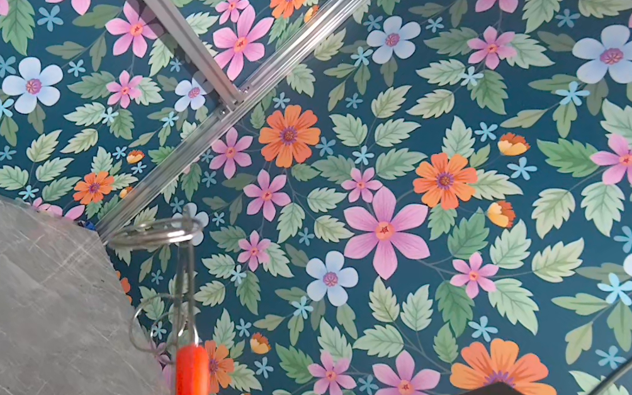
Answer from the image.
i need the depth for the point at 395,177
Close to 0.788 meters.
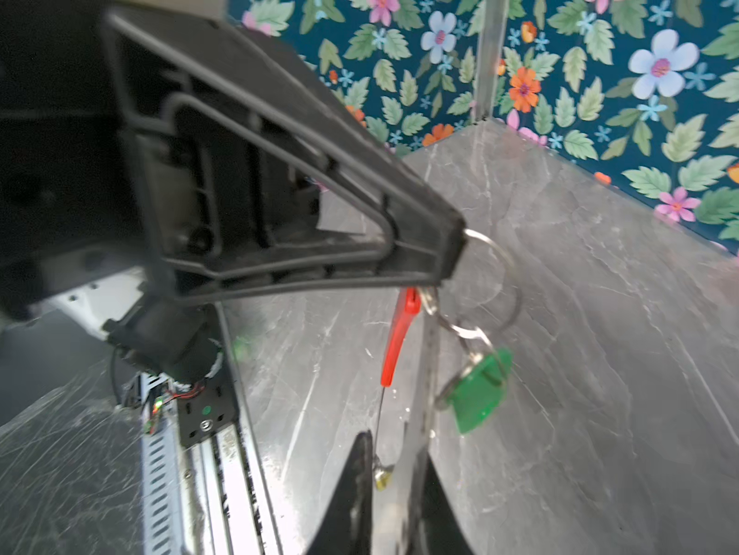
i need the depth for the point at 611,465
Close to 0.323 meters.
